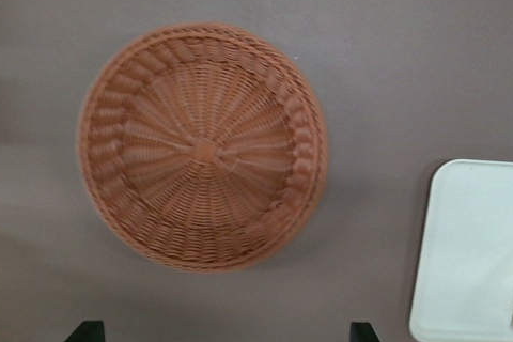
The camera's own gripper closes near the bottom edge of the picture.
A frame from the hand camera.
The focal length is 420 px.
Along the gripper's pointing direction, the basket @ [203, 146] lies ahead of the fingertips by 15 inches.
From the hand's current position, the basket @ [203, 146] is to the left.
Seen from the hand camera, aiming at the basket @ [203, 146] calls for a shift up.
